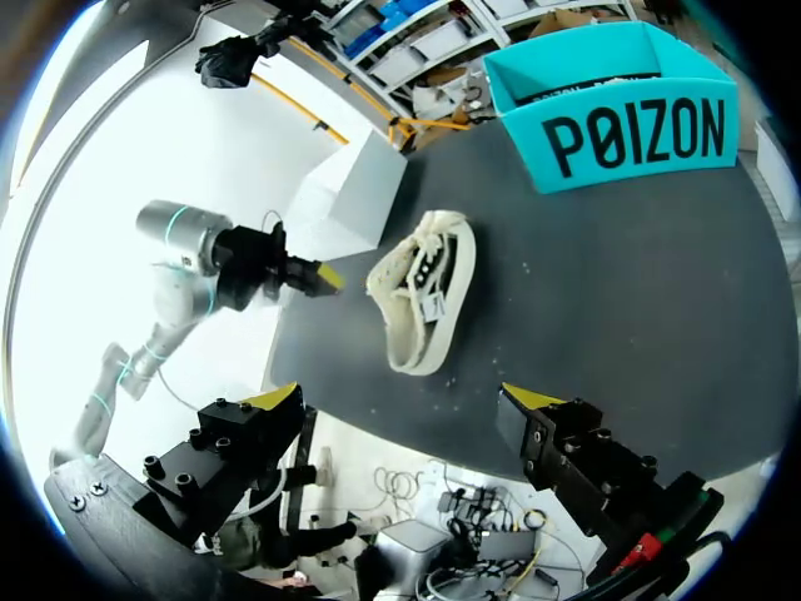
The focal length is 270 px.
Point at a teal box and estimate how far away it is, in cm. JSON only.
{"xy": [580, 130], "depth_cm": 21.9}
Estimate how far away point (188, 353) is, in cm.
113.8
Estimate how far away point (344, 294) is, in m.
0.60
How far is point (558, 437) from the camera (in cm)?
6.1
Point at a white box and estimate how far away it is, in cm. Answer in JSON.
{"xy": [391, 74], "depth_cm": 166.9}
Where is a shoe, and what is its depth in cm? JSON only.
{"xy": [418, 284], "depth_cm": 33.6}
